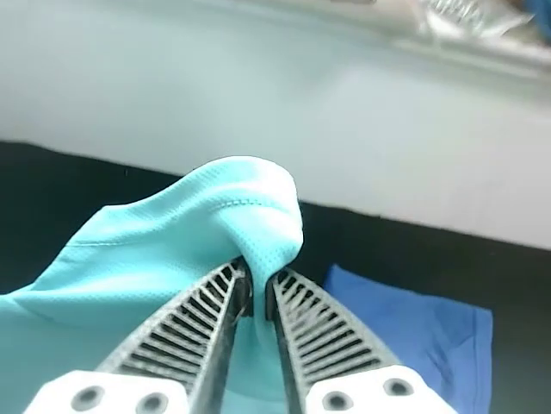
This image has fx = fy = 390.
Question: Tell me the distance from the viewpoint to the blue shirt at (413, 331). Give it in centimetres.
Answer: 41.3 cm, roughly.

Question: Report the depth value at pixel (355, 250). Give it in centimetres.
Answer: I'd say 48.3 cm.

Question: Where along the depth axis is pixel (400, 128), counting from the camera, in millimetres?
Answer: It's about 434 mm away.

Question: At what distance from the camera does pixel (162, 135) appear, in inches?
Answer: Close to 19.4 in.

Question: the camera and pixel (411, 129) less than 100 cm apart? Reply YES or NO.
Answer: YES.

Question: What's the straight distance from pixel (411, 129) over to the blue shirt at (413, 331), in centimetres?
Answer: Just about 21.8 cm.

